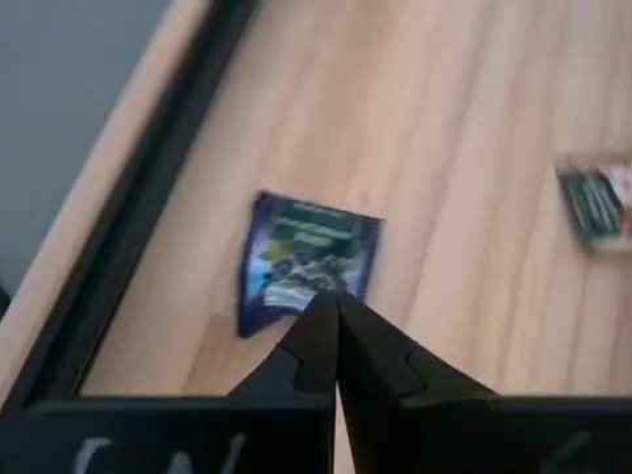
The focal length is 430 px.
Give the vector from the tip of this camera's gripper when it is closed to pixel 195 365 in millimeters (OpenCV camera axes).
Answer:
(-58, 36, 73)

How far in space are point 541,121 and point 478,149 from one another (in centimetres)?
5.1

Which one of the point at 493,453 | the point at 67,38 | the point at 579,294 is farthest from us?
the point at 67,38

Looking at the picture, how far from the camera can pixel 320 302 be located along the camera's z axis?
9.8 centimetres

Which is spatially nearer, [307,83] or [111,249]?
[111,249]

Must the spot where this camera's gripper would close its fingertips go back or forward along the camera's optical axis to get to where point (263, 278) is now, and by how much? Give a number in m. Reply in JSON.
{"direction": "forward", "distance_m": 0.075}

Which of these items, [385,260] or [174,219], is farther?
[385,260]

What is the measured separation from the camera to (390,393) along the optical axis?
0.198 ft

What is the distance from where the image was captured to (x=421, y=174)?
0.232 meters

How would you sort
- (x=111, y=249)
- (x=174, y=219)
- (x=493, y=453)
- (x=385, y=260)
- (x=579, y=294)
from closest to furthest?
(x=493, y=453) < (x=111, y=249) < (x=174, y=219) < (x=385, y=260) < (x=579, y=294)

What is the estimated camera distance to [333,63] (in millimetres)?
234

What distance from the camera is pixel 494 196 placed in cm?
24.1

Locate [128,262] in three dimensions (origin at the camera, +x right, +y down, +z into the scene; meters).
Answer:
(-0.077, 0.011, 0.172)

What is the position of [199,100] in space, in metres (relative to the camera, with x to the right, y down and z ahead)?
(-0.055, -0.064, 0.198)

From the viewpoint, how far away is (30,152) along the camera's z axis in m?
0.967

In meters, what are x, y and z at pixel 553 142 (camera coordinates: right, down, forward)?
(0.142, -0.056, 0.260)

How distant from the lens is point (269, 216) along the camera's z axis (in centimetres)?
20.2

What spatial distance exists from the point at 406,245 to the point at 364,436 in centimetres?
15.3

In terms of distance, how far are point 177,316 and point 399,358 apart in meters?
0.138

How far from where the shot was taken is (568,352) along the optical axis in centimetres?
23.1

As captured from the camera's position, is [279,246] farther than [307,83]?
No

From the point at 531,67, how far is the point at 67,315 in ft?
0.944

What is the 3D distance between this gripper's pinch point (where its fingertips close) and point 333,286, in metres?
0.080

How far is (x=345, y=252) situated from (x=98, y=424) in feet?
0.563

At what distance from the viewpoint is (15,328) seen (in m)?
0.157

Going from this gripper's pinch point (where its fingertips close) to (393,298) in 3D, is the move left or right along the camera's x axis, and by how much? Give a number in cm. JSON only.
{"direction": "right", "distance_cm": 3.3}

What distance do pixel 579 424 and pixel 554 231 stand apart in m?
0.240
